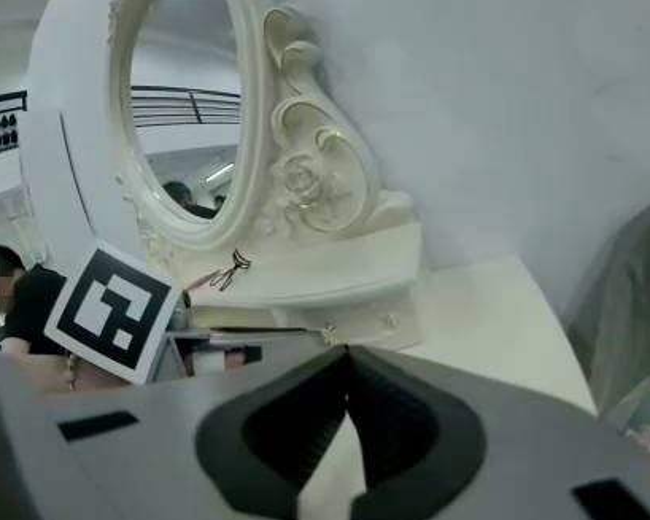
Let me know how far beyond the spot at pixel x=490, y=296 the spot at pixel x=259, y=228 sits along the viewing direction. 0.153 meters.
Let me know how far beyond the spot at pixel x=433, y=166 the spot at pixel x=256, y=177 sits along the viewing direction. 0.064 meters.
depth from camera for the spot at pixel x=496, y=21 0.152 meters.
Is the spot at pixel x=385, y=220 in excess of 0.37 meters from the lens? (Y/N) N.
